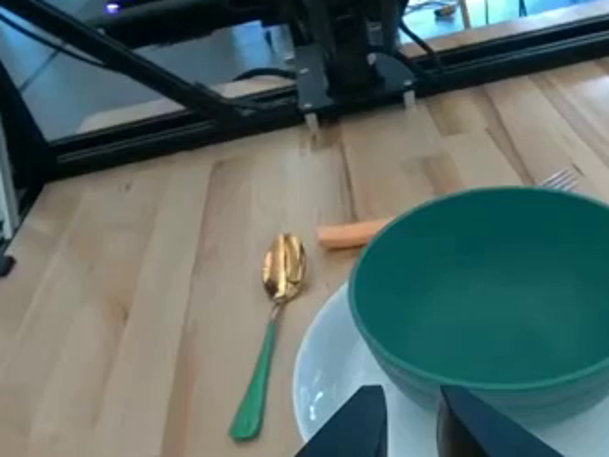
Should a stitched panorama frame go on the left or right edge to reveal more space on the side of the gripper opposite the teal handle?
Answer:
Right.
To centre the bowl at <510, 278> in a zoomed-in view, which direction should the view window pan, left or right?
Answer:
Right.
